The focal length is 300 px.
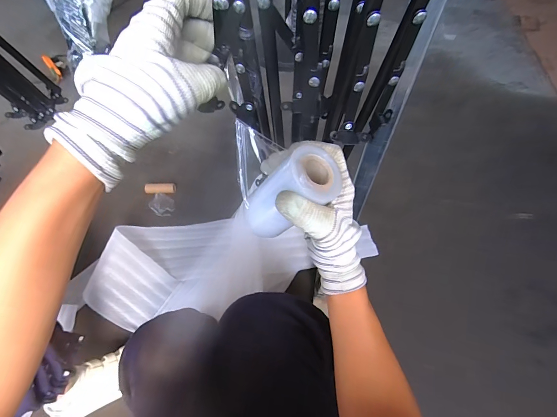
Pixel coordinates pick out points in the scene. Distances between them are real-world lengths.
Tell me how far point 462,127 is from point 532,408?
3.442 feet

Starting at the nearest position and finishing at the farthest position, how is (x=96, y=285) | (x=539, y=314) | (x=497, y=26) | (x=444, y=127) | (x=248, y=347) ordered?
1. (x=248, y=347)
2. (x=96, y=285)
3. (x=539, y=314)
4. (x=444, y=127)
5. (x=497, y=26)

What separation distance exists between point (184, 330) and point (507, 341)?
109.2 centimetres

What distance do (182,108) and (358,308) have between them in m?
0.235

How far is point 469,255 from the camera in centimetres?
118.6

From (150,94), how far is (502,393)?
52.14 inches

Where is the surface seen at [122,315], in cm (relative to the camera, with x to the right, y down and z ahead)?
(-43.4, 29.7, 84.6)

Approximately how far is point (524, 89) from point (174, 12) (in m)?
1.909

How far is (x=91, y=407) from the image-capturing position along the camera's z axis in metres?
0.729

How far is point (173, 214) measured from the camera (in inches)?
41.80

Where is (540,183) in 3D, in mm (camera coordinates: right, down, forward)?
(983, -93, 1142)

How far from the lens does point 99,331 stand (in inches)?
33.74

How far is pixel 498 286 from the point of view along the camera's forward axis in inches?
42.01

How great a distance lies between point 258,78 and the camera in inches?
9.92

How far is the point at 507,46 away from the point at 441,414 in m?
1.880

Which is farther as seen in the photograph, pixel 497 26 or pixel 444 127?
pixel 497 26

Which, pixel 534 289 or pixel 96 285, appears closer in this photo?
pixel 96 285

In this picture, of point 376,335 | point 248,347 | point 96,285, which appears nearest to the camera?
point 376,335

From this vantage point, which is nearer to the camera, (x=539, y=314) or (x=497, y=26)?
(x=539, y=314)

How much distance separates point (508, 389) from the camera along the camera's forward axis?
3.185ft

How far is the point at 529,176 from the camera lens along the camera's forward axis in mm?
1176

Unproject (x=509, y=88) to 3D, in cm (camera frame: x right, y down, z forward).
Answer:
(114.9, -60.0, 151.4)

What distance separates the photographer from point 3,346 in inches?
7.26
